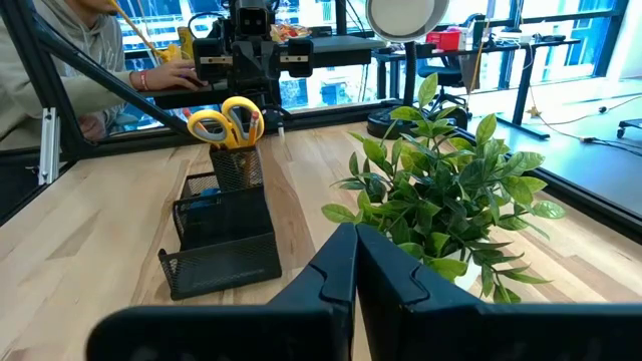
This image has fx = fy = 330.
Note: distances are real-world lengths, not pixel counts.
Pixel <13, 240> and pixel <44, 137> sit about twenty-seven centimetres from each other.
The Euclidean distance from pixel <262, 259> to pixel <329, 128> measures forty-seven centimetres.
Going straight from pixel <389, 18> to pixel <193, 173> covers forty-two centimetres.
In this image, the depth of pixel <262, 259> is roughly thirty-one centimetres.
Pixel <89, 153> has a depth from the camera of sixty-six centimetres.
